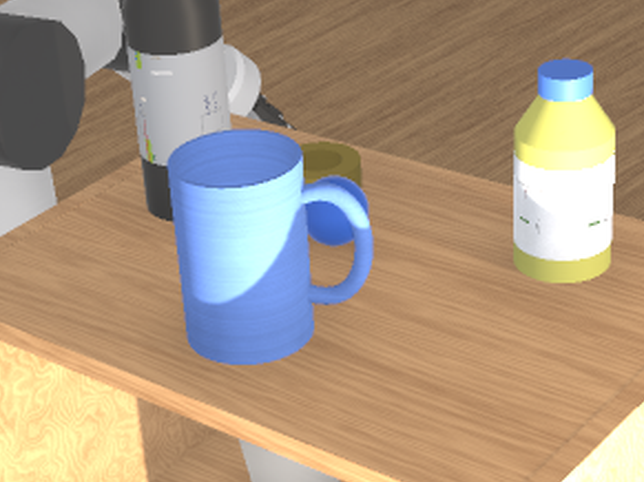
Range to the point at (180, 405) (inches)?
Answer:
36.0
Range to the mug at (253, 244) (inches)?
Answer:
35.3
Range to the bottle at (563, 177) (inches)?
Answer:
37.7
Range to the point at (85, 208) (inches)?
Answer:
43.7
Range to the point at (629, 160) (inches)?
Answer:
89.0
Range to the point at (63, 182) (inches)?
Answer:
90.9
How far back from the lens is the point at (618, 237) (inches)?
Answer:
40.7
